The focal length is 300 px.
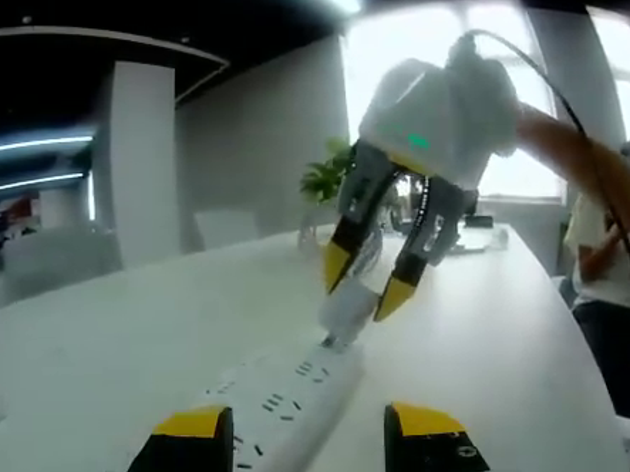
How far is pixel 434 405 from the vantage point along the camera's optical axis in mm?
186

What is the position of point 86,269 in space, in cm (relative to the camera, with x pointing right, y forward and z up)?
(-87.8, 90.7, -10.5)

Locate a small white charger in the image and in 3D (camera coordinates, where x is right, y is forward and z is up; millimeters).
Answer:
(347, 313), at (28, 246, -65)

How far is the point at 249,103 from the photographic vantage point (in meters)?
2.717

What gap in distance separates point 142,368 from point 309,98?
2.588m

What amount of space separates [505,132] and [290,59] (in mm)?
2840

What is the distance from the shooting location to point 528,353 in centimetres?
22.9

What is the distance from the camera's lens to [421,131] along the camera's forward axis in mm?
138

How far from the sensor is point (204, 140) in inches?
118.75

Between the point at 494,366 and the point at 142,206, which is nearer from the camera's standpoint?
the point at 494,366

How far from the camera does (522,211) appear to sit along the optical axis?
67.28 inches

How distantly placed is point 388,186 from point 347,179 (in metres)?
0.033

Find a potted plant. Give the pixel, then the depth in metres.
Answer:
(327, 175), 0.985 metres

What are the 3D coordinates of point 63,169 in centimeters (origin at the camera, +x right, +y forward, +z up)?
(-338.0, 295.7, 102.1)

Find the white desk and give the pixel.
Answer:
[88,351]

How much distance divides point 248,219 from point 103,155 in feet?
6.109

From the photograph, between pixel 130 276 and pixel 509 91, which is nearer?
pixel 509 91

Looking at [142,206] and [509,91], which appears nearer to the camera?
[509,91]

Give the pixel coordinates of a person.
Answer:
[609, 253]

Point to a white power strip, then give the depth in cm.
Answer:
[286, 414], 16.8 cm

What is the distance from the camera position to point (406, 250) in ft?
0.733

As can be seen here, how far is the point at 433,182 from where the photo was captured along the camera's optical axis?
0.662 feet
